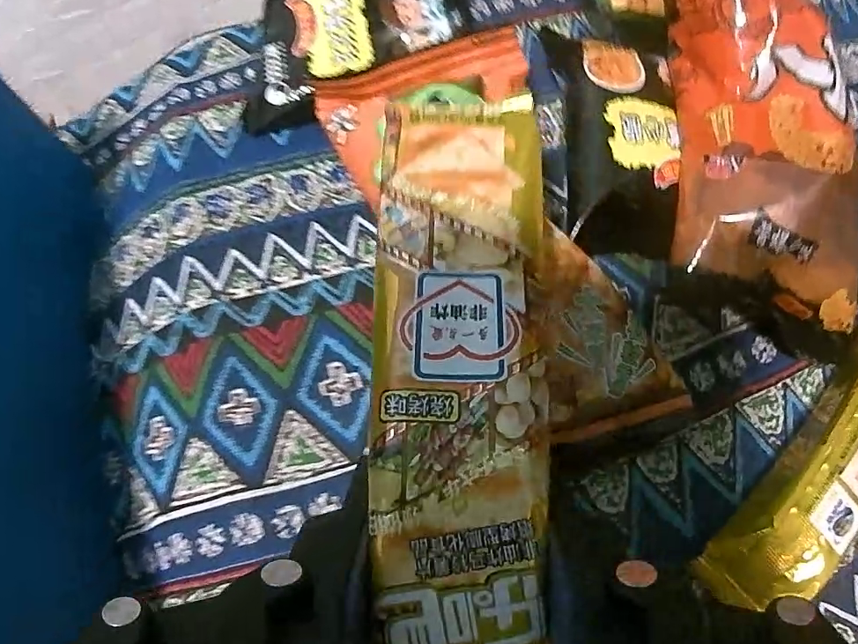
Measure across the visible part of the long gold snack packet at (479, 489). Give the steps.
True size: about 3.2 cm
Opposite edges: (370, 489), (547, 489)
Size in the image = 547 - 370 = 177 px
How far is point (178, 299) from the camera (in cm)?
19.1
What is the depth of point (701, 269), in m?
0.153
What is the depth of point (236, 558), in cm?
15.5
